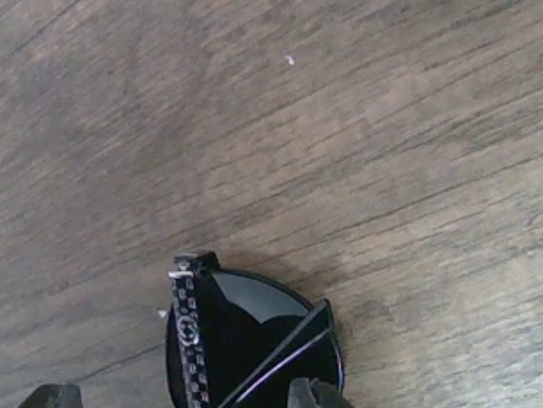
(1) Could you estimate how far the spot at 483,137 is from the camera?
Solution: 16.9 cm
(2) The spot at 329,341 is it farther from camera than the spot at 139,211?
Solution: no
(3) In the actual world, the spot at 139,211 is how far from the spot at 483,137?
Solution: 10.3 cm
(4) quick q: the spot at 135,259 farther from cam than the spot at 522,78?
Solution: yes
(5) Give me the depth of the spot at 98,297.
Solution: 22.9 cm
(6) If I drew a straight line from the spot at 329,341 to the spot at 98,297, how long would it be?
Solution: 8.4 cm
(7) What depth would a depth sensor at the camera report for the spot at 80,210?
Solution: 22.6 cm
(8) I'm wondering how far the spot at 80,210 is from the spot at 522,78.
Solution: 13.8 cm
